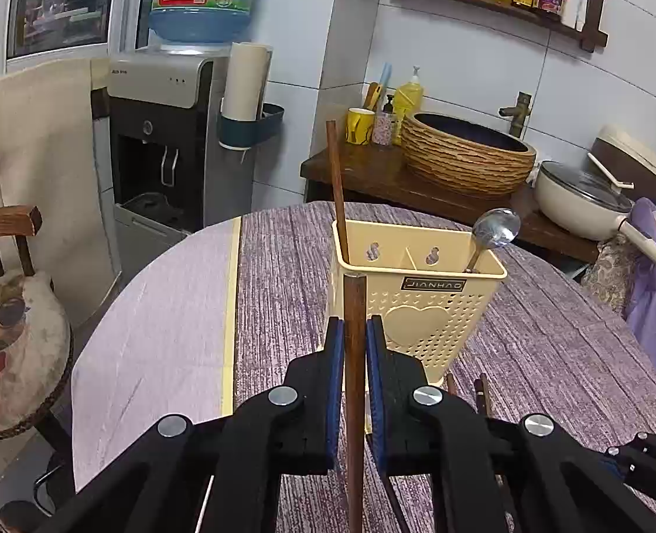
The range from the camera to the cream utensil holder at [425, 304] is 28 centimeters.
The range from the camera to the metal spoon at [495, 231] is 30 centimeters.
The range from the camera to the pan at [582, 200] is 66 centimeters.
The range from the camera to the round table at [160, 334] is 36 centimeters.
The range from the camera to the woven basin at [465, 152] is 74 centimeters.
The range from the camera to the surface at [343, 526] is 23 centimeters.
